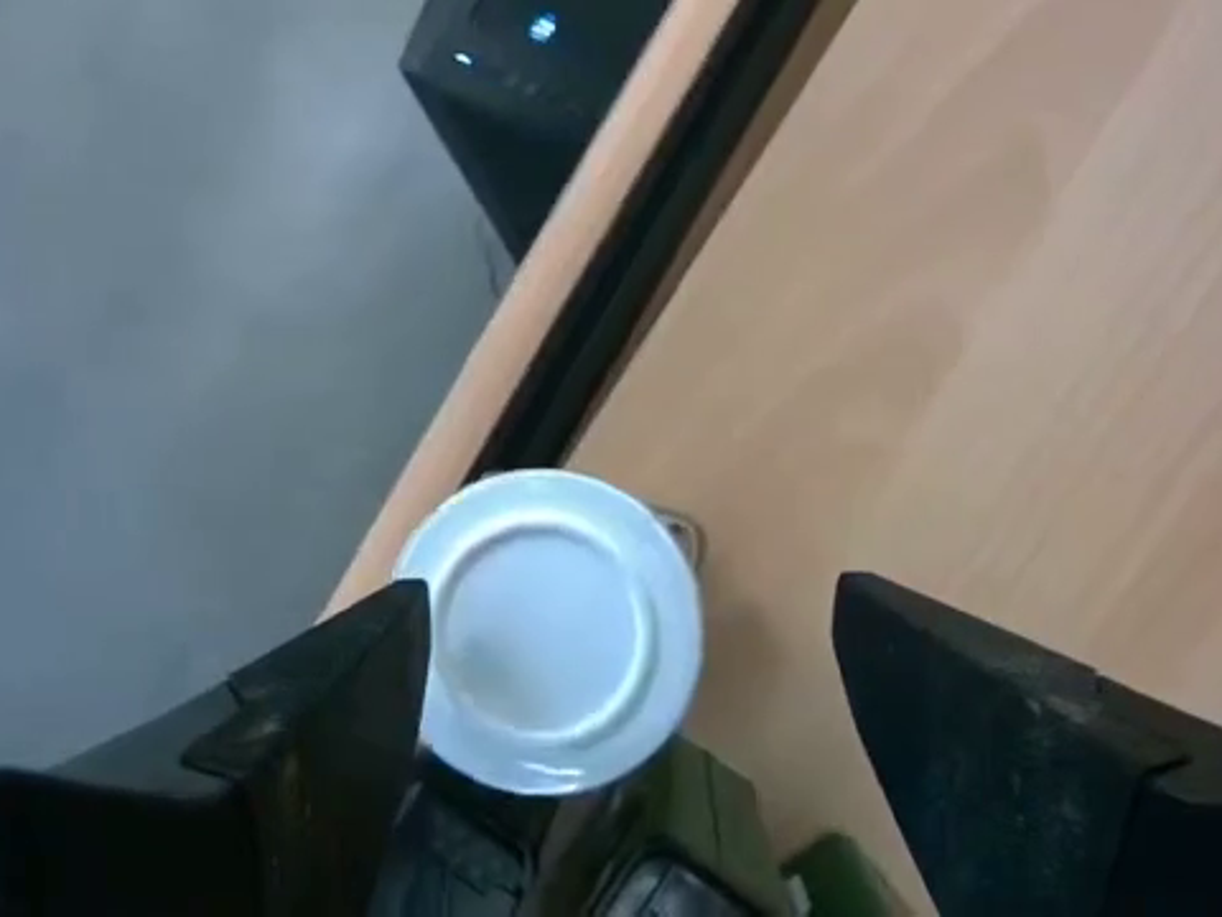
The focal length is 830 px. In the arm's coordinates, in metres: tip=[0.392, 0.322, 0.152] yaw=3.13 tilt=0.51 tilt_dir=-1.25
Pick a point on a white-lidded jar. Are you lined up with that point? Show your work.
White-lidded jar: at (553, 632)
Going straight down, the gripper lands at: (637, 608)
Offset right in the image ≈ -0.011 m
Offset up in the image ≈ -0.003 m
Image right, in the arm's axes = (cos(yaw), sin(yaw)) = (cos(3.13), sin(3.13)) = (-1.000, 0.012)
Image up, in the arm's axes = (-sin(yaw), cos(yaw)) = (-0.012, -1.000)
Move = offset right × image right + offset up × image up = -0.011 × (-1.000, 0.012) + (-0.003) × (-0.012, -1.000) = (0.011, 0.003) m
Target = tip + move = (0.392, 0.322) + (0.011, 0.003) = (0.403, 0.325) m
Length of the move = √(0.011² + 0.003²) = 0.011 m
Lined up (within 0.02 m)? 0.011 < 0.02, so yes
